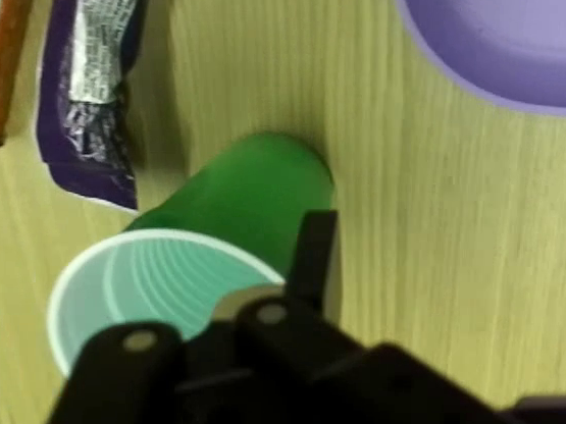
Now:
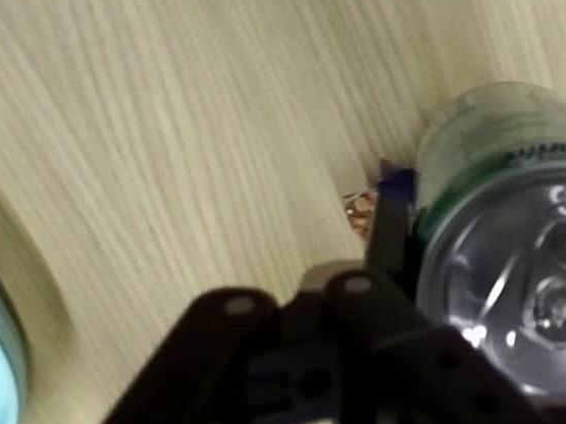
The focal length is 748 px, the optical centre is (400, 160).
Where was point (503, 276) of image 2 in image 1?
out of view
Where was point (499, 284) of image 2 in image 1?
out of view
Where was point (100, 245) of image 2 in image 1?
out of view
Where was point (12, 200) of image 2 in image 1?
out of view
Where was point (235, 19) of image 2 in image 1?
out of view
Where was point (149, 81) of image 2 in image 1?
out of view
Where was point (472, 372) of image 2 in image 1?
on the gripper
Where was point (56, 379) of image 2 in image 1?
out of view
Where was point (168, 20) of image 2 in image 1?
out of view
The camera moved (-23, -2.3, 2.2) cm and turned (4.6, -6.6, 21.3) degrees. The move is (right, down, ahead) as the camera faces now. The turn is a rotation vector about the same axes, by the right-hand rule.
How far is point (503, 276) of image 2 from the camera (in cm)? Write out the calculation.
In image 1: out of view, so can't triangulate
Depth by eye ~ 13.9 cm
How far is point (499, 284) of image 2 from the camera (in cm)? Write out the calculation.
In image 1: out of view, so can't triangulate
Depth by eye ~ 13.9 cm
